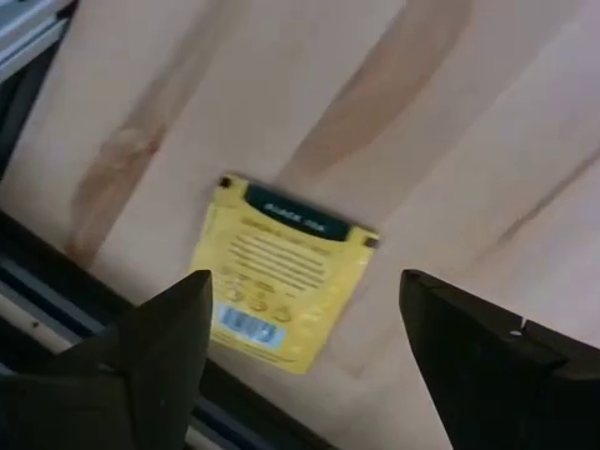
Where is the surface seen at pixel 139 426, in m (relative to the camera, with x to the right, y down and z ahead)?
(-0.024, 0.030, 0.059)

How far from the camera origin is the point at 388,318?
0.560 ft

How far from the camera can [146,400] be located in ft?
0.201

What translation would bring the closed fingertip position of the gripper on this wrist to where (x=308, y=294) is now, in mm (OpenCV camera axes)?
(-1, 10, 57)

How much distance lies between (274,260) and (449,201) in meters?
0.070

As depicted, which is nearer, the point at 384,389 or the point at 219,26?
the point at 219,26

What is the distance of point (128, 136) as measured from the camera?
0.514ft

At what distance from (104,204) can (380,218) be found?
11.5 centimetres

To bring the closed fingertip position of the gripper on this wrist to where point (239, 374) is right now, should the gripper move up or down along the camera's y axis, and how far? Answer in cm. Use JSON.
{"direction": "down", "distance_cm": 5.3}

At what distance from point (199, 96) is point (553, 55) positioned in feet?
0.390

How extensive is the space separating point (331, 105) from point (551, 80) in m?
0.071

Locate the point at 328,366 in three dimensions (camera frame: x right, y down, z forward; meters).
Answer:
(0.012, 0.064, 0.183)

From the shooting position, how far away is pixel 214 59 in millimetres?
143

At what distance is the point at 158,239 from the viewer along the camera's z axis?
17.0 centimetres

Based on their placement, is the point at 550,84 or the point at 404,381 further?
the point at 404,381

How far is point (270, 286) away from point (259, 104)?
7.2 centimetres

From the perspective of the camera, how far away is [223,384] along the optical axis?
19.0cm

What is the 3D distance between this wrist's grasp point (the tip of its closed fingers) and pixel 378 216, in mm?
57

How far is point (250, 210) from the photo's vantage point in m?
0.158

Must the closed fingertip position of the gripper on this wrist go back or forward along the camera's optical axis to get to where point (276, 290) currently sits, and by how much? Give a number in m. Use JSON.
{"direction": "forward", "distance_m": 0.057}

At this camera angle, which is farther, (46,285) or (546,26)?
(46,285)

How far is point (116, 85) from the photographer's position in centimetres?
15.0

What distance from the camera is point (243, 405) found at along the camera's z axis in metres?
0.191

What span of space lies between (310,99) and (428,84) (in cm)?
4.0

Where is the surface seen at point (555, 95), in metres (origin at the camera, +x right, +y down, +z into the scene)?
(0.083, -0.042, 0.135)
